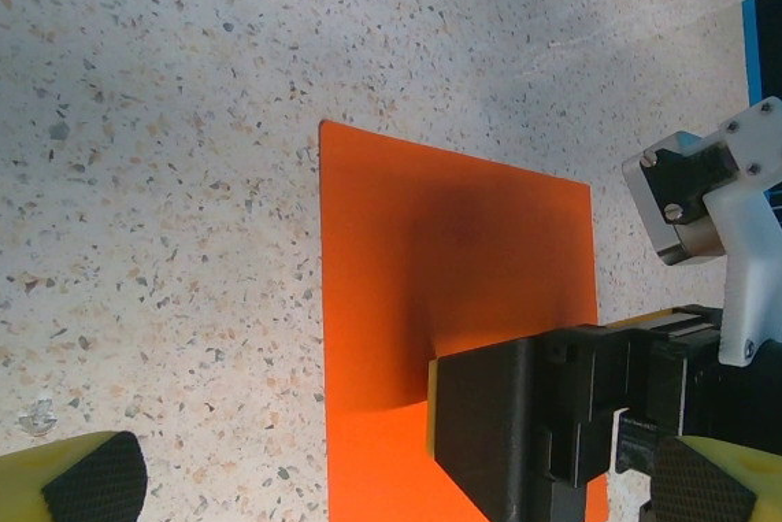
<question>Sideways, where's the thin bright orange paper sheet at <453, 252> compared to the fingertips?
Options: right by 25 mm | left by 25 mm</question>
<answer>right by 25 mm</answer>
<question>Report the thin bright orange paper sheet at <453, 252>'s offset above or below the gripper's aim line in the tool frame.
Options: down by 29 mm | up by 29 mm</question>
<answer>down by 29 mm</answer>
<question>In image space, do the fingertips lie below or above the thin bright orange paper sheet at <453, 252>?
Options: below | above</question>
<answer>below</answer>
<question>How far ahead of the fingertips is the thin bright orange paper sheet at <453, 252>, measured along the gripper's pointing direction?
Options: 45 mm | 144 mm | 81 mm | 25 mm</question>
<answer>144 mm</answer>
